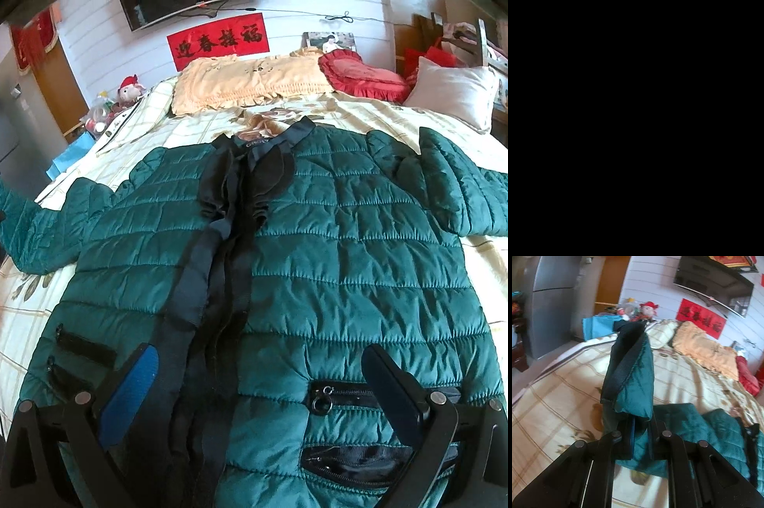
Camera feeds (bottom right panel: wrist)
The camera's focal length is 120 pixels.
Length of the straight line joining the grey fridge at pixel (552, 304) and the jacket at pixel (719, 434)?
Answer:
Around 162.2cm, point to point.
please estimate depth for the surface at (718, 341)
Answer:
100.2cm or so.
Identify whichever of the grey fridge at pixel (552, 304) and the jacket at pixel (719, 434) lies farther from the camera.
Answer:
Looks like the grey fridge.
